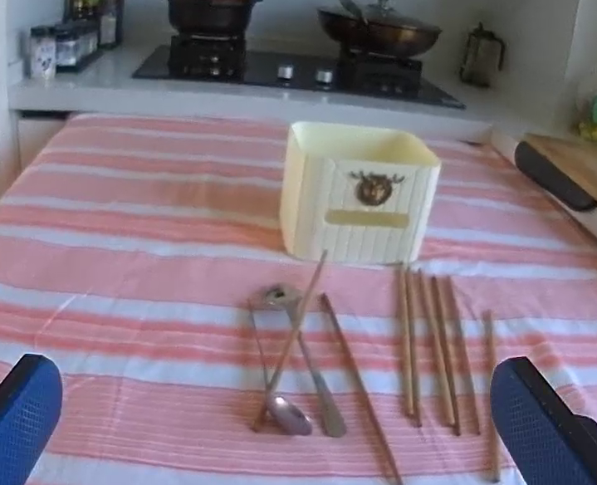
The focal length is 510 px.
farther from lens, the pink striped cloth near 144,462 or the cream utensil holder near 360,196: The cream utensil holder.
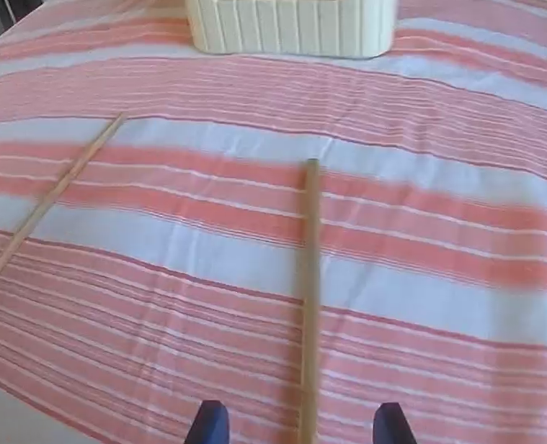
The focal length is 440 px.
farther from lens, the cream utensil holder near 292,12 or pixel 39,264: The cream utensil holder near 292,12.
